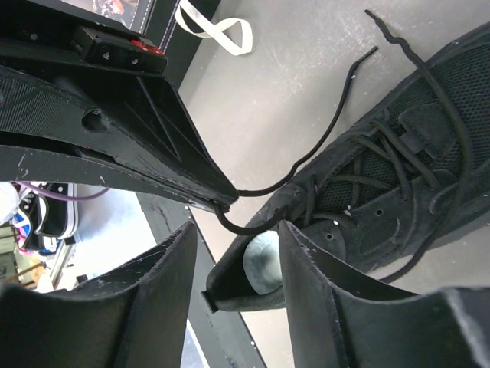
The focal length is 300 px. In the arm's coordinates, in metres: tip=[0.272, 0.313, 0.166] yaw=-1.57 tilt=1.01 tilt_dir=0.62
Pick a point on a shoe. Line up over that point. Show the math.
Shoe: pixel (402, 179)
Spot straight below the gripper: (289, 213)
Gap right in the picture ≈ 0.057 m
Gap up in the picture ≈ 0.023 m
Picture right, in the arm's axes = (cos(yaw), sin(yaw)) = (cos(-1.57), sin(-1.57)) = (0.001, -1.000)
Picture up, in the arm's axes = (-sin(yaw), cos(yaw)) = (1.000, 0.001)
Move = gap right × picture right + gap up × picture up = 0.057 × (0.001, -1.000) + 0.023 × (1.000, 0.001) = (0.023, -0.057) m
Target = tip + move = (0.272, 0.313) + (0.023, -0.057) = (0.295, 0.256) m
Length of the move = √(0.023² + (-0.057)²) = 0.061 m
Lined up before the move (within 0.02 m)? 0.061 ≥ 0.02, so no
